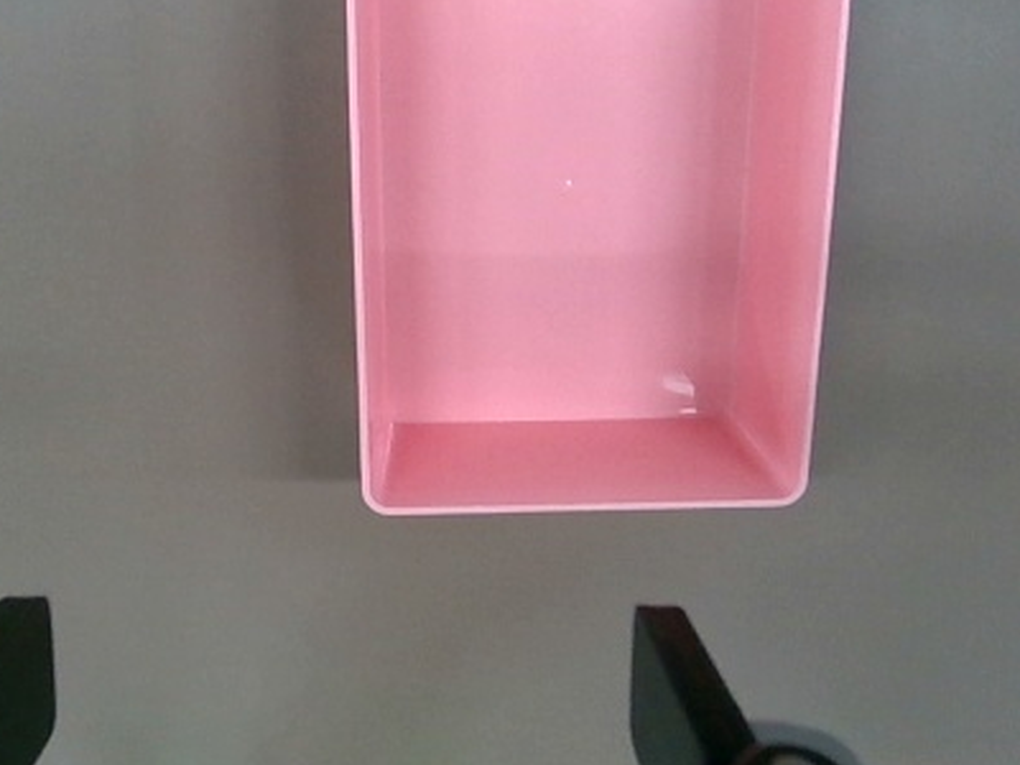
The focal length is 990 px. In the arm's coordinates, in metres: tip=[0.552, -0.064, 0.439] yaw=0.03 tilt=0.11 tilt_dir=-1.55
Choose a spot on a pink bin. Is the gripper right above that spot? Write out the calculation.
Pink bin: pixel (824, 159)
Where the gripper would land: (391, 202)
Error right in the image: about 0.217 m
Error up in the image: about 0.035 m
Image right, in the arm's axes = (cos(yaw), sin(yaw)) = (cos(0.03), sin(0.03)) = (1.000, 0.030)
Image up, in the arm's axes = (-sin(yaw), cos(yaw)) = (-0.030, 1.000)
Move = error right * image right + error up * image up = 0.217 * (1.000, 0.030) + 0.035 * (-0.030, 1.000) = (0.216, 0.042) m
Goal = tip + move = (0.552, -0.064) + (0.216, 0.042) = (0.768, -0.022) m
Length of the move = sqrt(0.216^2 + 0.042^2) = 0.220 m
Lined up (within 0.02 m)? 0.220 >= 0.02, so no
